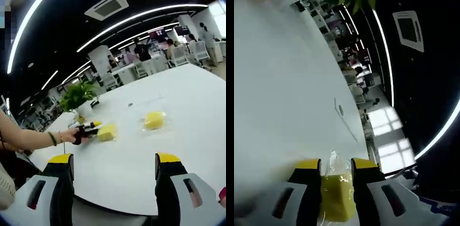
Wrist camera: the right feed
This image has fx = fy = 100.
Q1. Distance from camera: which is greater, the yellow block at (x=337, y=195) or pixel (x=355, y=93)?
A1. Pixel (x=355, y=93).

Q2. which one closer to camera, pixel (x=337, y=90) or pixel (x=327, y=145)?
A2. Pixel (x=327, y=145).

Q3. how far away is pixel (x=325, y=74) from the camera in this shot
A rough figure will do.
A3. Approximately 31 cm.

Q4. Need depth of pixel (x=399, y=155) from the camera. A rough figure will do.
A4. Approximately 418 cm.

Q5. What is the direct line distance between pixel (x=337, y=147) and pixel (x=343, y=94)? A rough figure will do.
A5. Approximately 37 cm.

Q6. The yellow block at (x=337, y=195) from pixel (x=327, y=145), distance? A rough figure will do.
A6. Approximately 10 cm.

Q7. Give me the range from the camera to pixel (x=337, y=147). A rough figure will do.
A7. Approximately 23 cm.

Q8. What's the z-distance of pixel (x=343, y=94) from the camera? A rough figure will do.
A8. Approximately 54 cm.

